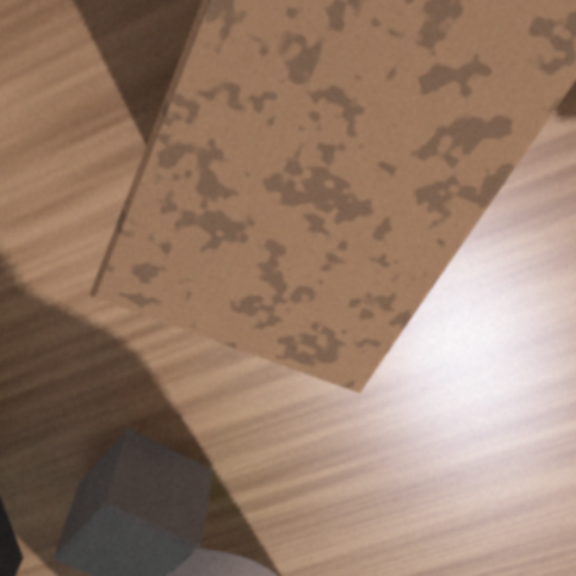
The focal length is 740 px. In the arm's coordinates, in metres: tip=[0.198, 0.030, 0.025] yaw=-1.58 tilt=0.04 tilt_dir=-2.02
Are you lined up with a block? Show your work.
Block: pixel (136, 513)
Going straight down, the gripper lands at: (344, 303)
Gap right in the image ≈ -0.043 m
Gap up in the image ≈ -0.036 m
Image right, in the arm's axes = (cos(yaw), sin(yaw)) = (cos(-1.58), sin(-1.58)) = (-0.009, -1.000)
Image up, in the arm's axes = (-sin(yaw), cos(yaw)) = (1.000, -0.009)
Move = gap right × image right + gap up × image up = -0.043 × (-0.009, -1.000) + (-0.036) × (1.000, -0.009) = (-0.036, 0.043) m
Goal = tip + move = (0.198, 0.030) + (-0.036, 0.043) = (0.162, 0.073) m
Distance to move = √((-0.036)² + 0.043²) = 0.056 m
Lined up (within 0.02 m)? 0.056 ≥ 0.02, so no
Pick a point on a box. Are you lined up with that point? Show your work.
Box: pixel (369, 96)
Going straight down, the gripper lands at: (344, 303)
Gap right in the image ≈ 0.002 m
Gap up in the image ≈ 0.058 m
Image right, in the arm's axes = (cos(yaw), sin(yaw)) = (cos(-1.58), sin(-1.58)) = (-0.009, -1.000)
Image up, in the arm's axes = (-sin(yaw), cos(yaw)) = (1.000, -0.009)
Move = gap right × image right + gap up × image up = 0.002 × (-0.009, -1.000) + 0.058 × (1.000, -0.009) = (0.058, -0.003) m
Goal = tip + move = (0.198, 0.030) + (0.058, -0.003) = (0.256, 0.027) m
Distance to move = √(0.058² + (-0.003)²) = 0.058 m
Lined up (within 0.02 m)? 0.058 ≥ 0.02, so no
